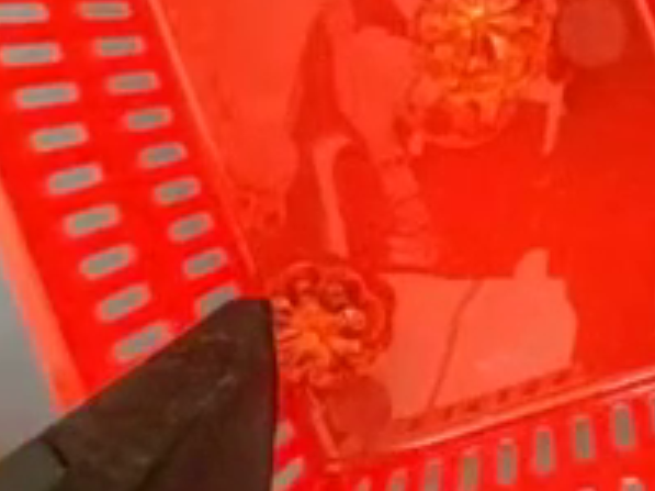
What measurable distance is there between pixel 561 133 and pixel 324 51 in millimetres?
46

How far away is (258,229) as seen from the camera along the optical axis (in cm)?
20.6

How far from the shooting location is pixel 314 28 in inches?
7.77

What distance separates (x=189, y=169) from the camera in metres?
0.201

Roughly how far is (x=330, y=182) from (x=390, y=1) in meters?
0.035

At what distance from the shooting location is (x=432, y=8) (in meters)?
0.191

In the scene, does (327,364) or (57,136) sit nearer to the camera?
(57,136)

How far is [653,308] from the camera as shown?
7.50 inches

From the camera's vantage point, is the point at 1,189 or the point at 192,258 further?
the point at 192,258

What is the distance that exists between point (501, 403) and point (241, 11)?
0.088 m

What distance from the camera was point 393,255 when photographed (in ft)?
0.659

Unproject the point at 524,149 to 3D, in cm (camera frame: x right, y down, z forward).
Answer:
(3.6, -1.7, 19.2)

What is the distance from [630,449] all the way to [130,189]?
0.307 feet

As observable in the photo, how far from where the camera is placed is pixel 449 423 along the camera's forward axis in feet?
0.668

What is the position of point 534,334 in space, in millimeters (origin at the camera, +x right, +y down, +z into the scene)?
(38, 16, 197)

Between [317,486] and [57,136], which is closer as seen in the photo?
[57,136]

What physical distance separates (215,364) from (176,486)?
0.054 feet

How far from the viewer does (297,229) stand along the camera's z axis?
20.4 centimetres

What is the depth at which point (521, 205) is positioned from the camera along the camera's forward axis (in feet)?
0.635

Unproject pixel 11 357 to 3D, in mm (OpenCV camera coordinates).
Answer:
(-65, 23, 227)

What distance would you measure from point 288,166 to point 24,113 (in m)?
0.054
